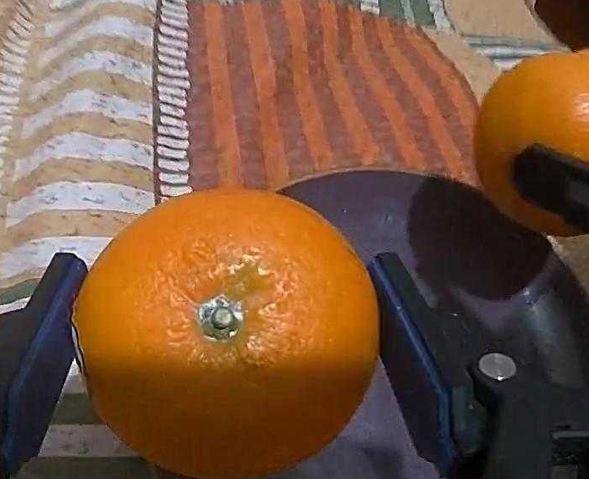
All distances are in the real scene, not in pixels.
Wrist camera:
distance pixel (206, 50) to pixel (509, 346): 21.3cm
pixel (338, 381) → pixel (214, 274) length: 3.1cm
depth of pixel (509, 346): 21.4cm
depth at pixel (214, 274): 9.1cm
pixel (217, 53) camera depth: 26.3cm
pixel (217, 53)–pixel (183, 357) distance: 21.4cm
